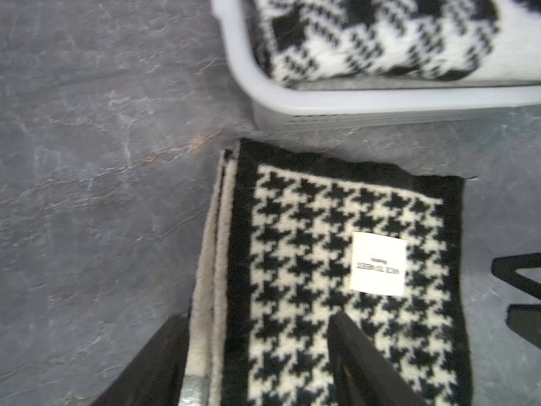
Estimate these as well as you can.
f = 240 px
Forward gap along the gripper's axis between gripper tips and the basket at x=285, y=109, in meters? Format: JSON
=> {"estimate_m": 0.078}
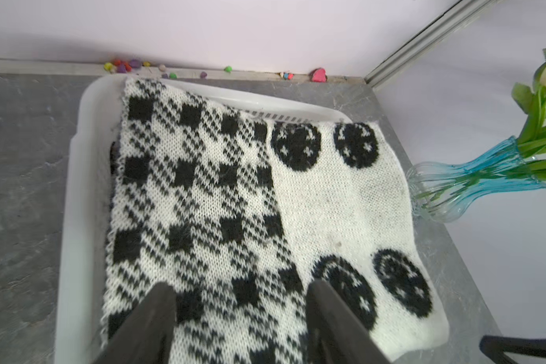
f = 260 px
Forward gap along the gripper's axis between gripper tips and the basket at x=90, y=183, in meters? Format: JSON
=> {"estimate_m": 0.098}
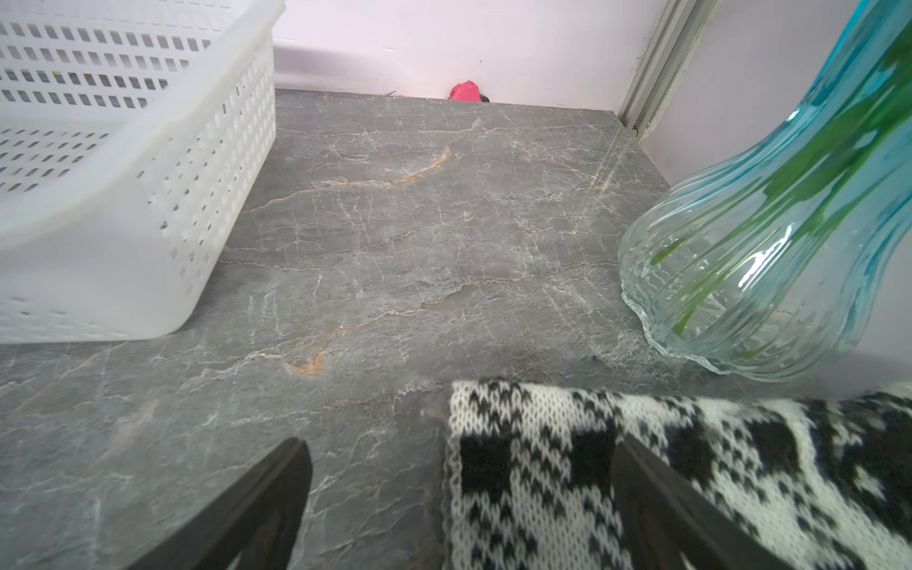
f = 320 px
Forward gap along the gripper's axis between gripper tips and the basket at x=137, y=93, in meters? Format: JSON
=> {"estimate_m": 0.231}
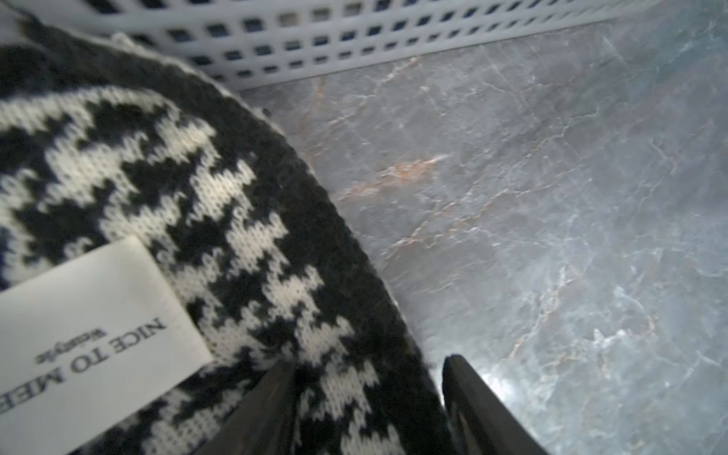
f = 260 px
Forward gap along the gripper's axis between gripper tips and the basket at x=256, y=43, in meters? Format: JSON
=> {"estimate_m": 0.050}
